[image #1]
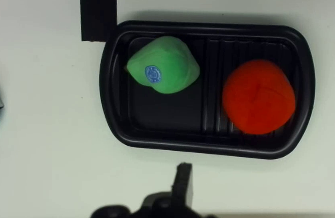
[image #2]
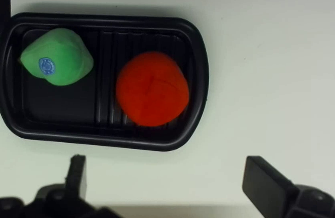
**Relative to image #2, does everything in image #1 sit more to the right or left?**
Right.

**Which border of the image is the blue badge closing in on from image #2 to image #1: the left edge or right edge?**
Right edge.

